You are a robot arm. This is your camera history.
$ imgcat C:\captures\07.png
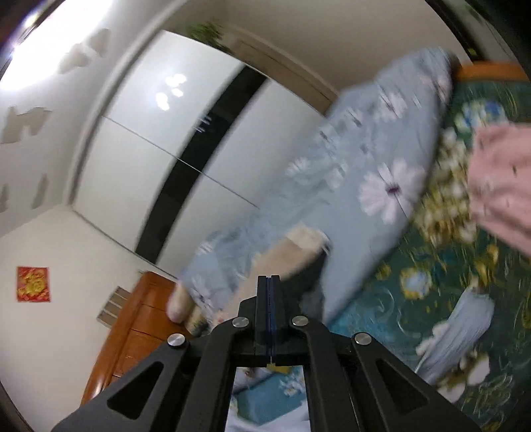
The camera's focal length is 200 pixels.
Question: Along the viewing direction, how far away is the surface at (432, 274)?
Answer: 30.7 centimeters.

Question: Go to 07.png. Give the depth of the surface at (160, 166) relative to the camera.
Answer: 145.9 centimeters.

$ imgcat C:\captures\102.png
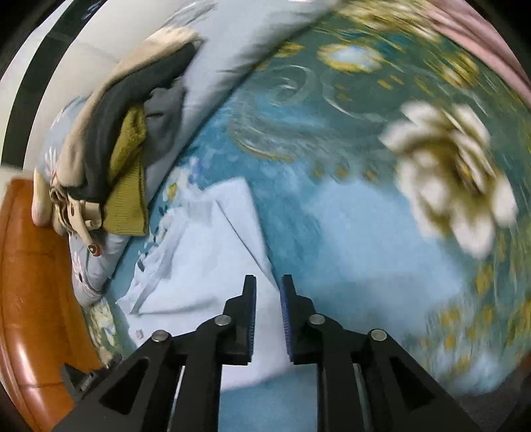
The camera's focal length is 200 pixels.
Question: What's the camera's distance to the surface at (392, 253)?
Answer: 14.9 centimeters.

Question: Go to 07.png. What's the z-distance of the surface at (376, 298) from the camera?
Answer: 41.2 centimeters.

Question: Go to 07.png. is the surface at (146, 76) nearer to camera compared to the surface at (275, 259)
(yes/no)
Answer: No.

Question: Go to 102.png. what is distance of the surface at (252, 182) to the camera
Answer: 22.6 centimeters.

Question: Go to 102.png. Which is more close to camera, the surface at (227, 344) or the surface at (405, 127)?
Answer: The surface at (227, 344).

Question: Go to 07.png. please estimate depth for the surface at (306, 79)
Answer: 240.5 centimeters.

